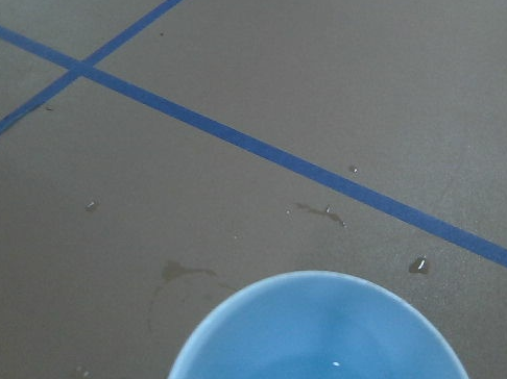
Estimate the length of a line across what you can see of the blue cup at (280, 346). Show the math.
Actual size ≈ 6.8 cm
Opposite edges: (184, 346), (449, 346)
Size in pixels = 449 - 184 = 265 px
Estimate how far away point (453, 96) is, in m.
0.308
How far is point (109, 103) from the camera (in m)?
0.296
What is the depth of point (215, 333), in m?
0.134
